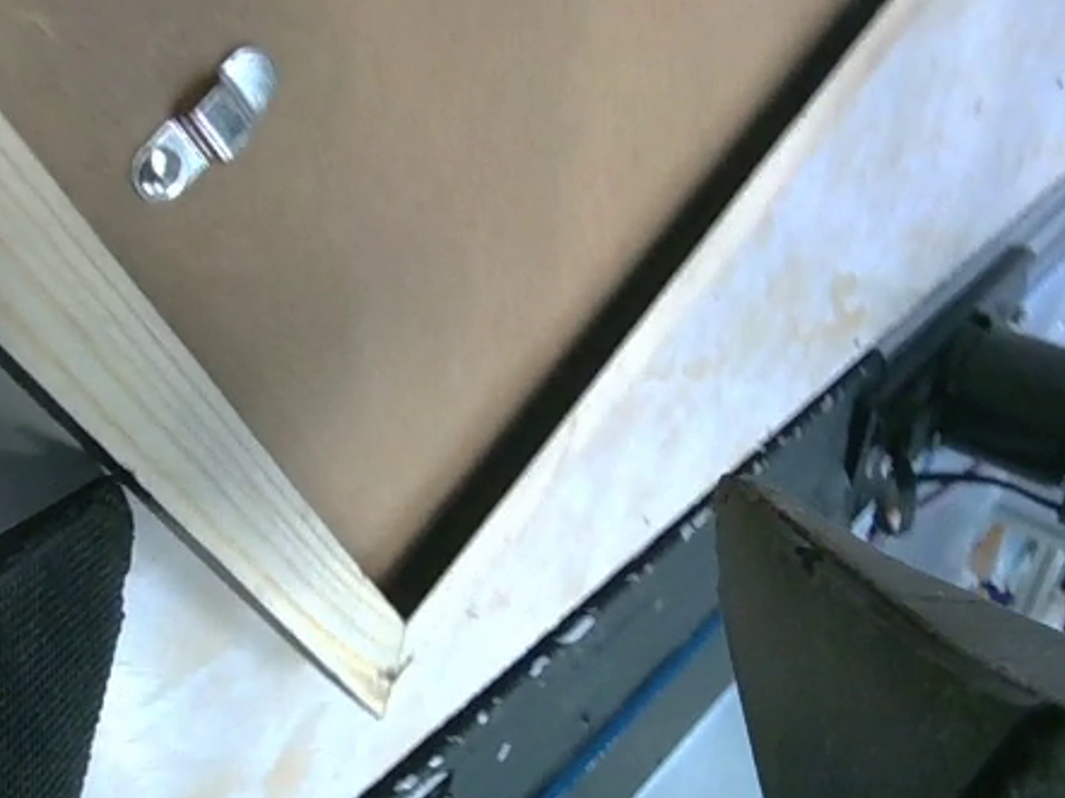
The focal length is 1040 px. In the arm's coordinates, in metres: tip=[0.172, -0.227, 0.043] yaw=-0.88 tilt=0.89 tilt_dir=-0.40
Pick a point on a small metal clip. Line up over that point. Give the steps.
Small metal clip: pixel (201, 138)
Where the gripper would land: (266, 419)
Error right in the picture: about -0.007 m
Error up in the picture: about 0.048 m
Picture right, in the arm's axes = (cos(yaw), sin(yaw)) = (cos(-0.88), sin(-0.88)) = (0.637, -0.771)
Picture up, in the arm's axes = (-sin(yaw), cos(yaw)) = (0.771, 0.637)
Move = error right * picture right + error up * picture up = -0.007 * (0.637, -0.771) + 0.048 * (0.771, 0.637) = (0.033, 0.036) m
Target = tip + move = (0.172, -0.227) + (0.033, 0.036) = (0.205, -0.191) m
Distance to move = sqrt(0.033^2 + 0.036^2) = 0.049 m
Lined up before the move (within 0.02 m)? 0.049 >= 0.02, so no
